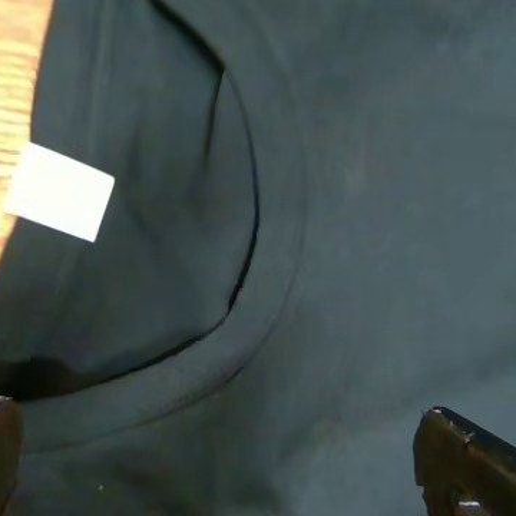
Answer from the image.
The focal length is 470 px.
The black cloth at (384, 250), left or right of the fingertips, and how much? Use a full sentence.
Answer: The horizontal offset in the image from the tool tip to the black cloth at (384, 250) is 6.9cm right.
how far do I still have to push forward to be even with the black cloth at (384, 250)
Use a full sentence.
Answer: In the pointing direction, the distance still to close between the jaws and the black cloth at (384, 250) is 10.8cm.
